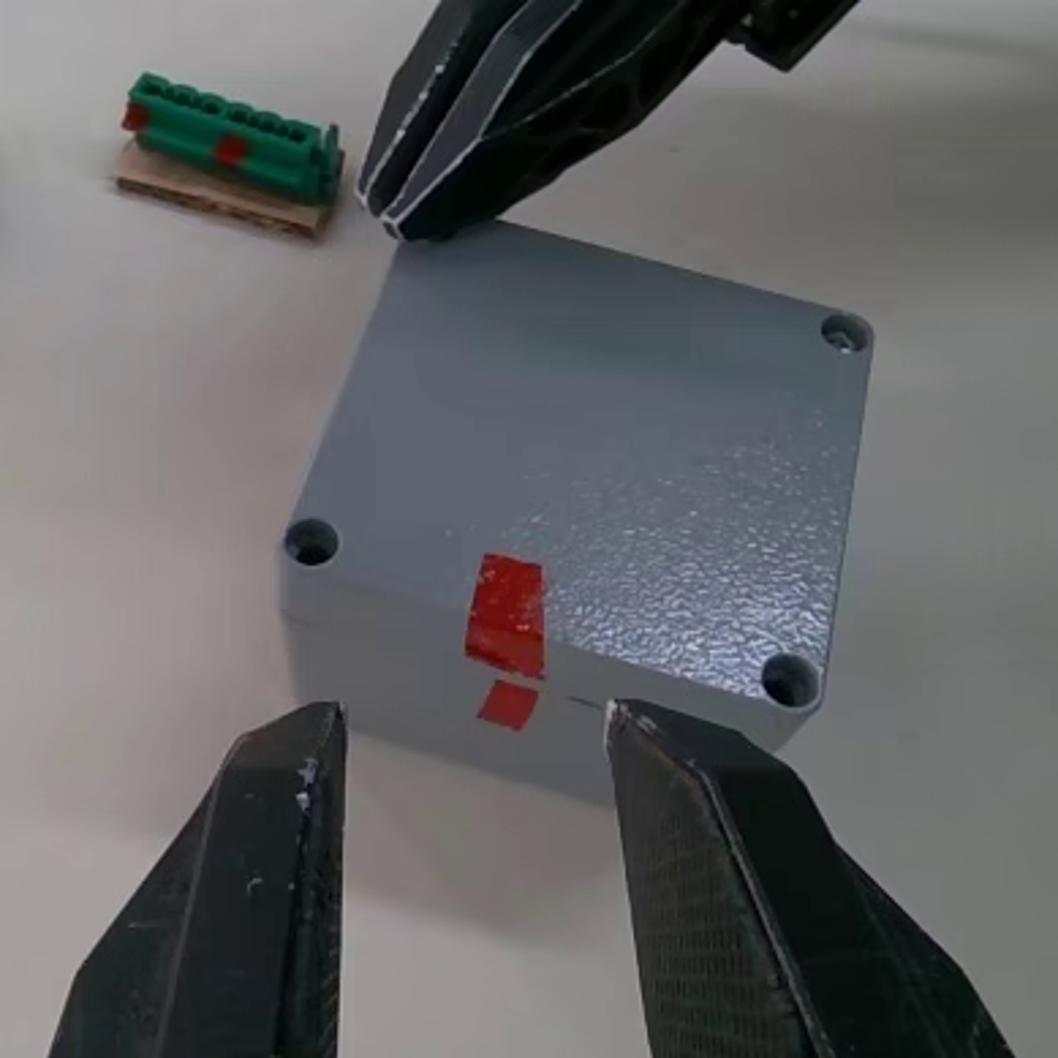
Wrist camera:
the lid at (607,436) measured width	7.6 centimetres
